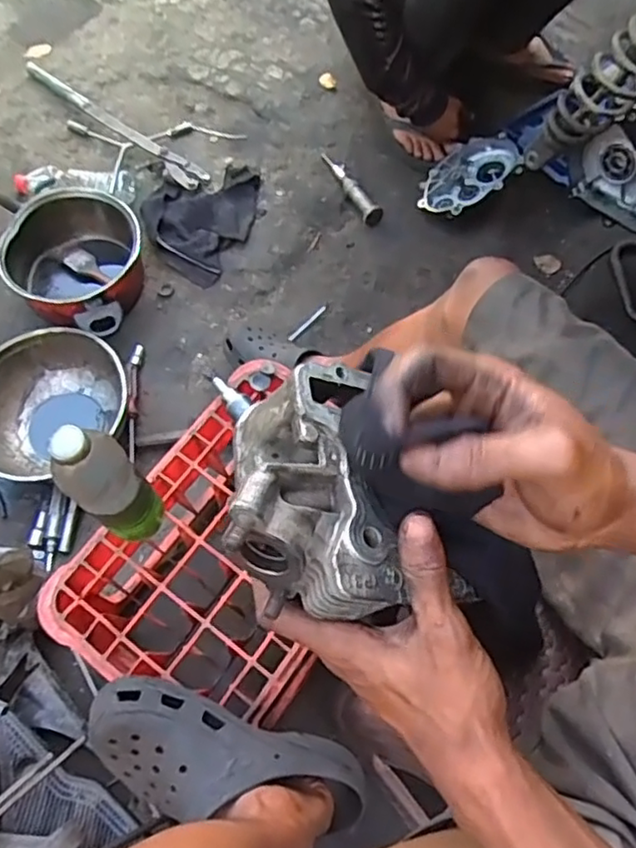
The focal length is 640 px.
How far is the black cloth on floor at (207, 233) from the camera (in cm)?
124.4
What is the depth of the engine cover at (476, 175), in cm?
121.0
